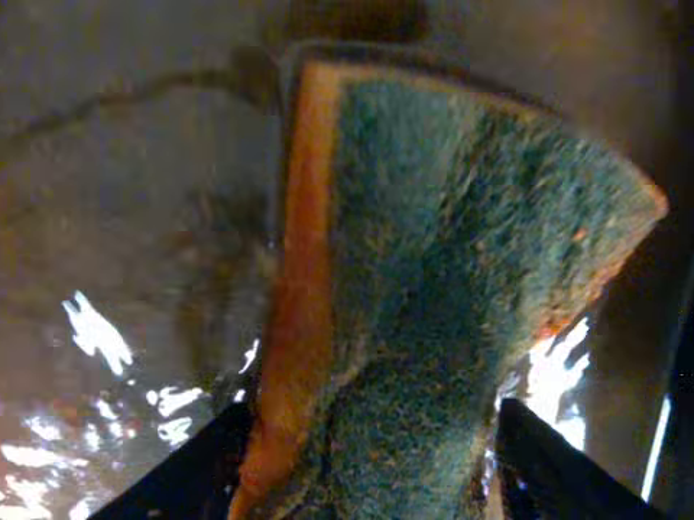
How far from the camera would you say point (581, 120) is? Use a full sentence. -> The distance from the camera to point (581, 120) is 84 millimetres.
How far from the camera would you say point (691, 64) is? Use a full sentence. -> The distance from the camera to point (691, 64) is 85 millimetres.
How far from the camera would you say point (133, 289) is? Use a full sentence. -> The distance from the camera to point (133, 289) is 95 millimetres.
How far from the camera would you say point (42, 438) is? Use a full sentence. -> The distance from the camera to point (42, 438) is 105 millimetres.
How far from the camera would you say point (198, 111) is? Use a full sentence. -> The distance from the camera to point (198, 111) is 84 millimetres.
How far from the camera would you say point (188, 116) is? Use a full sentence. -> The distance from the camera to point (188, 116) is 85 millimetres.
